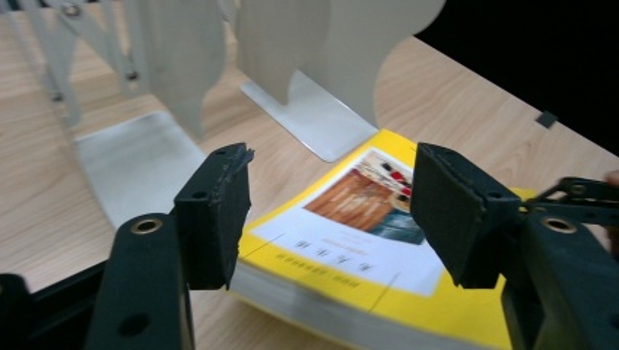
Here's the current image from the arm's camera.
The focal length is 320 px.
the point at (269,75) z distance from camera (inches): 11.8
nearest to cam (the point at (193,242)|the point at (221,59)): point at (193,242)
more remote of the point at (189,251) and the point at (590,130): point at (590,130)
the point at (83,245) camera distance (inches): 7.8
3D dist the point at (269,75) to the point at (590,130) (inches): 22.5
the point at (101,95) depth estimate (inches): 11.3
